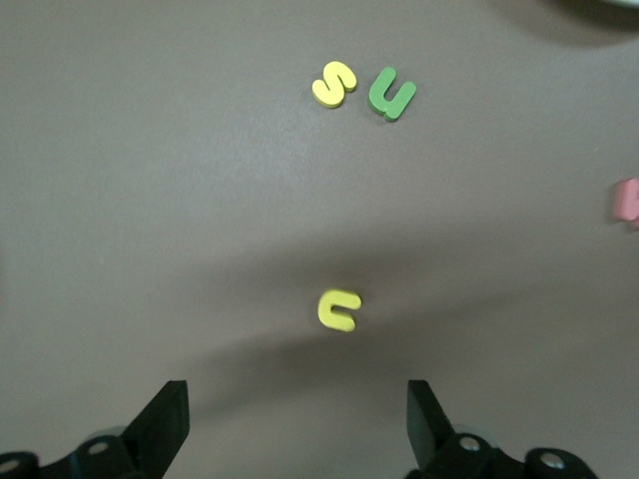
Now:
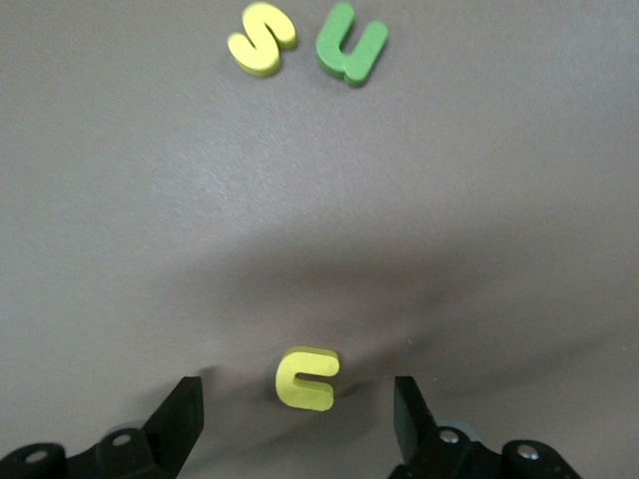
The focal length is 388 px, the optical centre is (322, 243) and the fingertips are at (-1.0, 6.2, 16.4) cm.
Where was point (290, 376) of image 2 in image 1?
[328, 306]
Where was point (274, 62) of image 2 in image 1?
[339, 100]
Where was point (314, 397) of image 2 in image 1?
[342, 322]
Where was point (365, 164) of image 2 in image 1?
[391, 172]
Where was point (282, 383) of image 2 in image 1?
[322, 311]
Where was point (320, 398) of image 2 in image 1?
[346, 323]
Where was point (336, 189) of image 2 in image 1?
[370, 187]
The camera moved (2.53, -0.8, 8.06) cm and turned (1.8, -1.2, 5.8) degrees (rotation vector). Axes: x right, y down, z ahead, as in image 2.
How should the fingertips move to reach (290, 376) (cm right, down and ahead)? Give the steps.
In image 1: (328, 306)
Lens distortion: small
With the camera's turn undone = (328, 306) rotated by (-1.8, 1.2, -5.8) degrees = (343, 317)
Shift in y = 317 − 376 = -59 px
Pixels from centre = 317 − 243 = 74 px
Depth = (focal length × move down − pixels from centre × move ahead) ÷ shift = (388 × (-0.8) − 74 × 8.06) ÷ (-59) = (-310.4 − 596.44) ÷ (-59) = -906.84 ÷ (-59) = 15.4 cm
Right of the camera = (x − centre x) × depth ÷ focal length = (290 − 322) × 15.4 ÷ 388 = -1.3 cm
Down from the camera = (y − centre y) × depth ÷ focal length = (376 − 243) × 15.4 ÷ 388 = 5.3 cm
Offset = (right, down, depth) − fingertips = (-1.3, 5.3, 15.4) − (-1.0, 6.2, 16.4) = (-0.3, -0.9, -1.0) cm
Is that point where the fingertips would close? maybe
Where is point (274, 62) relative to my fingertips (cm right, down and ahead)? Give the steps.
In image 1: (339, 100)
Lens distortion: small
With the camera's turn undone = (339, 100) rotated by (-1.8, 1.2, -5.8) degrees = (333, 112)
Shift in x = 333 − 274 = 59 px
Pixels from centre = 333 − 322 = 11 px
Depth = (focal length × move right − pixels from centre × move ahead) ÷ shift = (388 × 2.53 − 11 × 8.06) ÷ 59 = (981.64 − 88.66) ÷ 59 = 892.98 ÷ 59 = 15.1 cm
Right of the camera = (x − centre x) × depth ÷ focal length = (274 − 322) × 15.1 ÷ 388 = -1.9 cm
Down from the camera = (y − centre y) × depth ÷ focal length = (62 − 243) × 15.1 ÷ 388 = -7.0 cm
Offset = (right, down, depth) − fingertips = (-1.9, -7.0, 15.1) − (-1.0, 6.2, 16.4) = (-0.9, -13.2, -1.3) cm
Is that point where the fingertips would close? no
